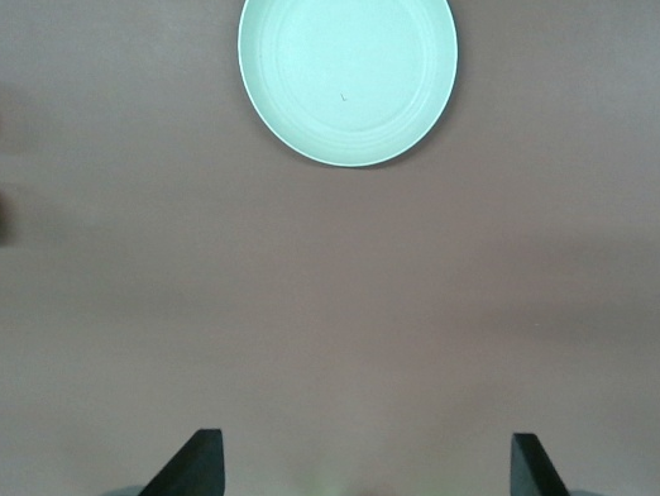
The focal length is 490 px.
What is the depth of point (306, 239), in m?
0.59
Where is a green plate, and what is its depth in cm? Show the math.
Location: (348, 41)
Opposite edges: (240, 63), (455, 63)
Size in pixels = 455 - 240 = 215 px
Actual size ≈ 22.6 cm
Distance from the camera = focal length × actual size / size in pixels = 490 × 22.6 / 215 = 51.5 cm
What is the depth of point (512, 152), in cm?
55.8
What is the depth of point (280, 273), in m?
0.60
